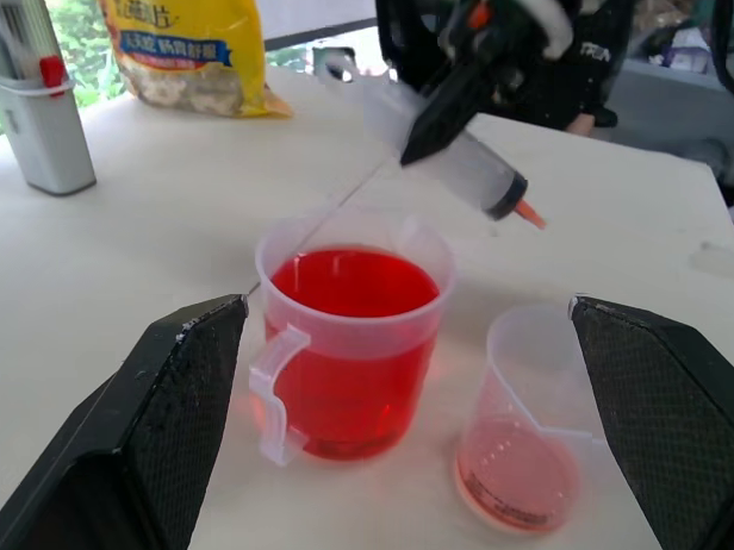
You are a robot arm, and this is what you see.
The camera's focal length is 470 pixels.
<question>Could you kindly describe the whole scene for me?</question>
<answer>Two clear plastic cups stand on a pale table between the dark jaws of a gripper, the larger one holding bright red liquid and the smaller one a little pinkish liquid. Behind them, a black gripper-like device holds a translucent syringe with an orange tip. A yellow printed bag and a pale container sit towards the back left.</answer>
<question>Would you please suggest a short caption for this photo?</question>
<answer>Plastic cups on a tabletop</answer>
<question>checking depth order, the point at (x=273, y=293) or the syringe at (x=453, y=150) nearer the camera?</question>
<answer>the point at (x=273, y=293)</answer>
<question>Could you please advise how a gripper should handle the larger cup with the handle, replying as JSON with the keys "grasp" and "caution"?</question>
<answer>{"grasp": "Hold it gently by the handle or around the sides, keeping it upright", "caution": "Move slowly so the liquid inside does not spill, and avoid squeezing the plastic too hard"}</answer>
